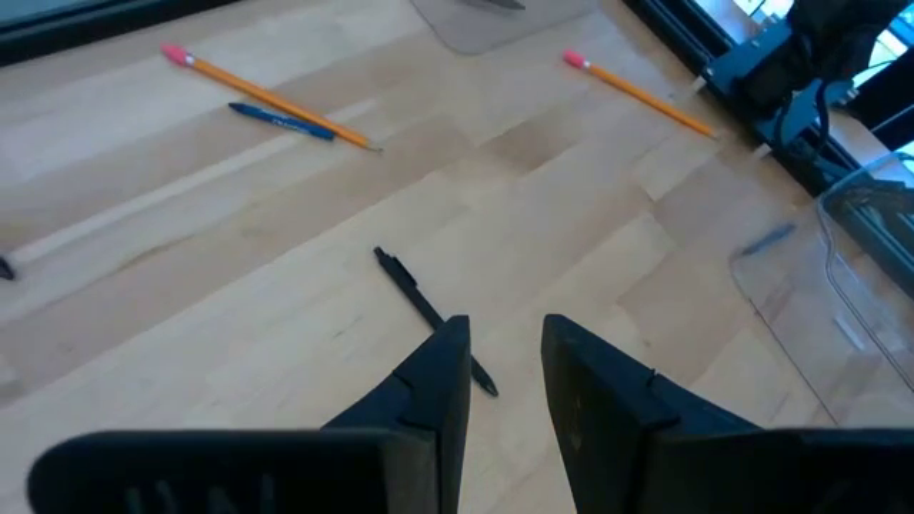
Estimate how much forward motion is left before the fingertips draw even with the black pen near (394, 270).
0.241 m.
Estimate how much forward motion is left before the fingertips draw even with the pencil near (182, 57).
0.325 m.
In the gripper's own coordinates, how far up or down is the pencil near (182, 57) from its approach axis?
Up 0.085 m.
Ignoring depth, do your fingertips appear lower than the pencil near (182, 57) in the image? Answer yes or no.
Yes.
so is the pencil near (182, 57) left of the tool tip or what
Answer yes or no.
Yes
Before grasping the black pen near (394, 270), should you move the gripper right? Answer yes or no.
No
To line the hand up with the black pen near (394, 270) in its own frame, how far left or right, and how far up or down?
Left 0.063 m; down 0.075 m.
